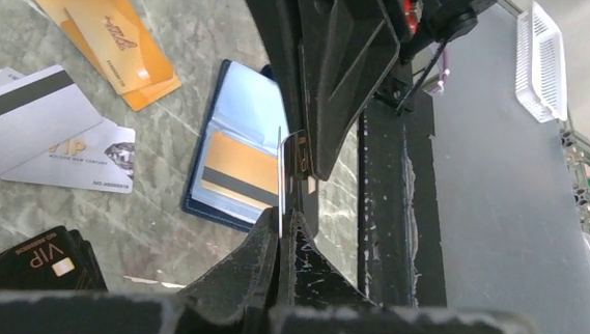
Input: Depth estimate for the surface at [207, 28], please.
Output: 17.4 in
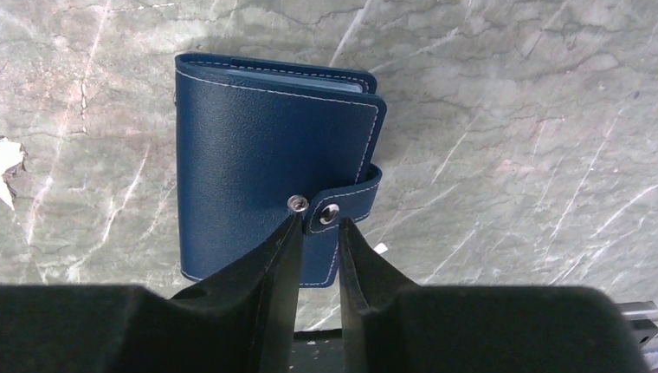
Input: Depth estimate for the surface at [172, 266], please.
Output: 7.6 in
